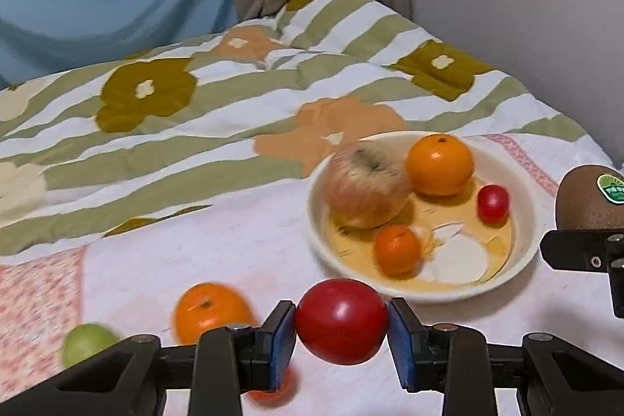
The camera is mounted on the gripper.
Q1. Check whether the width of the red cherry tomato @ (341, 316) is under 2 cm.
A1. no

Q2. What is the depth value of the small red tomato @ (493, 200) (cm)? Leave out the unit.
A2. 36

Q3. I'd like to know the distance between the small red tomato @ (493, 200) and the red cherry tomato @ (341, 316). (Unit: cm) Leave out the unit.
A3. 26

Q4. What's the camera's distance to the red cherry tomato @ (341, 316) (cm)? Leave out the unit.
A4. 14

